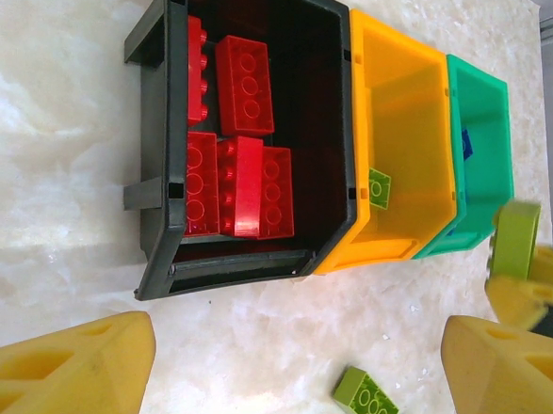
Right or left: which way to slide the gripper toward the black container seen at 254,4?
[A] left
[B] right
A
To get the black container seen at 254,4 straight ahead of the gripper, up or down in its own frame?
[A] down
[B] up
B
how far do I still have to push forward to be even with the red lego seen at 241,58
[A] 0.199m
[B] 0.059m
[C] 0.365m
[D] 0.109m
A
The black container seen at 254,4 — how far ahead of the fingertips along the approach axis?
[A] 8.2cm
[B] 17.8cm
B
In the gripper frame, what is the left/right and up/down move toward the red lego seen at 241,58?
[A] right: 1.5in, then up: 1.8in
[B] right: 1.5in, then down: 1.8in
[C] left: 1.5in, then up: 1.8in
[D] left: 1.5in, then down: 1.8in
C
